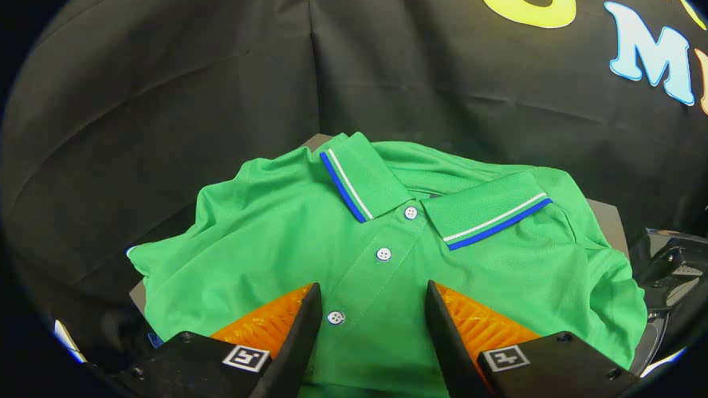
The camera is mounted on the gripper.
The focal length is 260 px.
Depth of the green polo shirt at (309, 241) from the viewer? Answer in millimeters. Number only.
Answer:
187
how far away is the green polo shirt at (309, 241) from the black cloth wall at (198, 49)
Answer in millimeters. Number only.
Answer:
548
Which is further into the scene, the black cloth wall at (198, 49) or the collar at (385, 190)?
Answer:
black cloth wall
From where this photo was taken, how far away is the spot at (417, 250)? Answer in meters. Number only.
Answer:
0.17
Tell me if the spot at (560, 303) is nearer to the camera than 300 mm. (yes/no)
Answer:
Yes
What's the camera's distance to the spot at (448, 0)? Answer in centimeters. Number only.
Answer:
46
